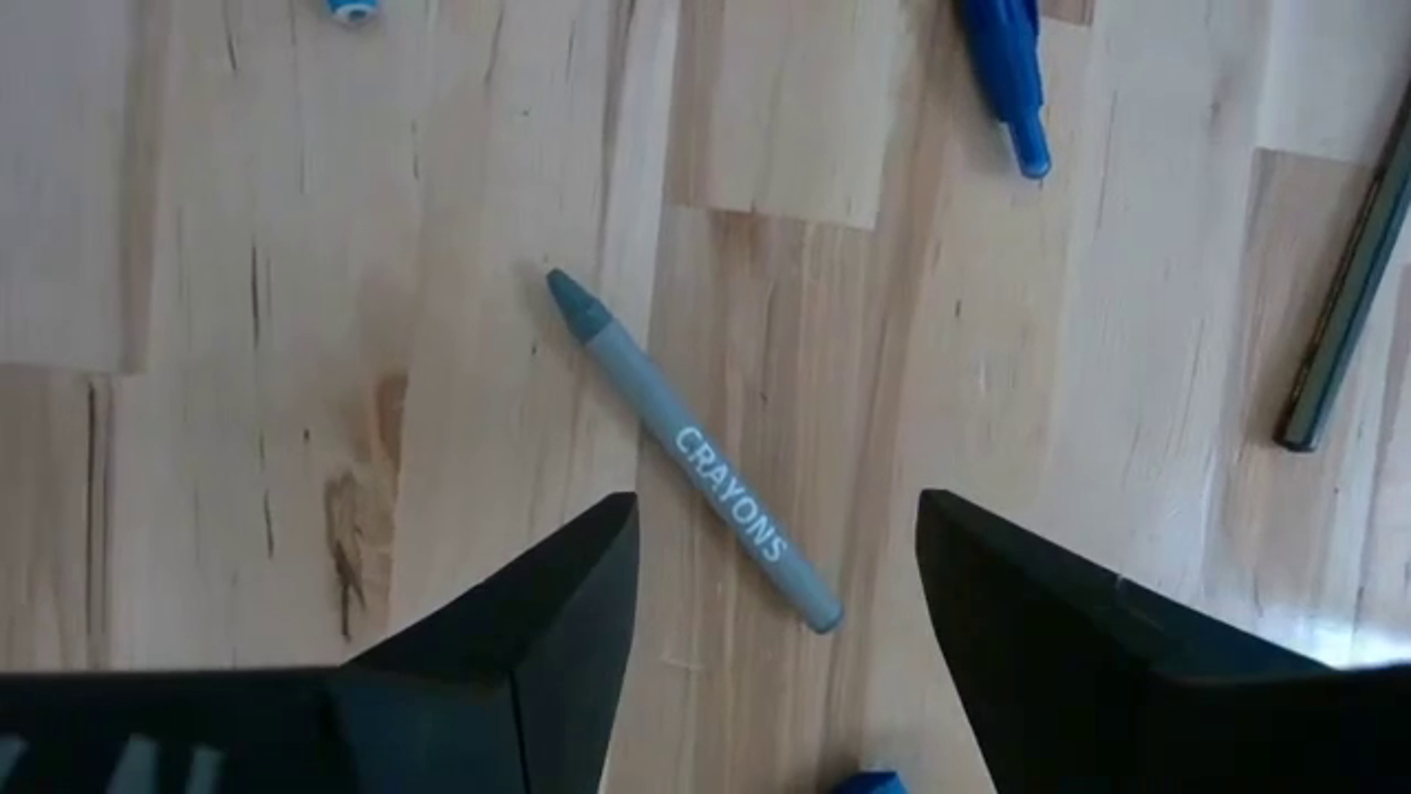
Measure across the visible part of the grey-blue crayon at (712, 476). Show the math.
True span ≈ 8.9 cm
Edge pixels: (554, 271), (831, 629)
Apparent span = √((831 - 554)² + (629 - 271)²) = 453 px
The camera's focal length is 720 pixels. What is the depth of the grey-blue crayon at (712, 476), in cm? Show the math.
Distance = focal length × true span / apparent span = 720 × 8.9 / 453 = 14.1 cm
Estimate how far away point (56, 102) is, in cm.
11.9
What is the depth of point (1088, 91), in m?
0.15
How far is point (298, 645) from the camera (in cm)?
13.0
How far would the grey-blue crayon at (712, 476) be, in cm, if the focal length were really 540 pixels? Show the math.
Distance = focal length × true span / apparent span = 540 × 8.9 / 453 = 10.6 cm
